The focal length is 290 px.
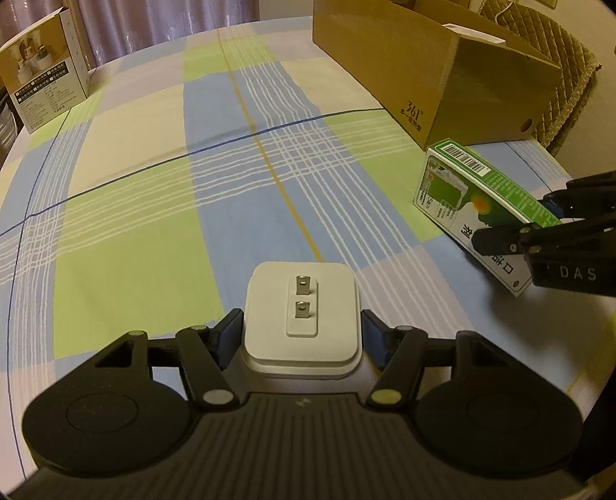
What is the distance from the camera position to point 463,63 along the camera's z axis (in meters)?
0.175

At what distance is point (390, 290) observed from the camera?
0.181 meters

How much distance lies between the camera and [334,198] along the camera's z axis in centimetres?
22.4

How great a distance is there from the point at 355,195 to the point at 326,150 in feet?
0.197

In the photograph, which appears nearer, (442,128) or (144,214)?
(144,214)

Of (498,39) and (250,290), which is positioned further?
(498,39)

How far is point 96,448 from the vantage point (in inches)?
1.35

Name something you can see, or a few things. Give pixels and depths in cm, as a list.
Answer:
- white plug adapter (302, 312): 13.2 cm
- counter (135, 215): 21.2 cm

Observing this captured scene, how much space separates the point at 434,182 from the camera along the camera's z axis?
0.632ft

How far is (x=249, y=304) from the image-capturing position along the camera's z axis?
0.137 m

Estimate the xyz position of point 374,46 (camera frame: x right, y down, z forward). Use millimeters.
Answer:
(82, -230, 267)

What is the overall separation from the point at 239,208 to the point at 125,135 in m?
0.199

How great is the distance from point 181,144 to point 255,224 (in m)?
0.135

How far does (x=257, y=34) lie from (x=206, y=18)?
0.980 m

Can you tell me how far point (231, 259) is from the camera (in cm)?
19.2

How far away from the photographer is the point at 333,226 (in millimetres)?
209

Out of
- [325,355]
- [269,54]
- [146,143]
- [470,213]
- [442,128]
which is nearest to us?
[325,355]

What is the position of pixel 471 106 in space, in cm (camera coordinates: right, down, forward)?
(16.3, -13.4, 22.0)
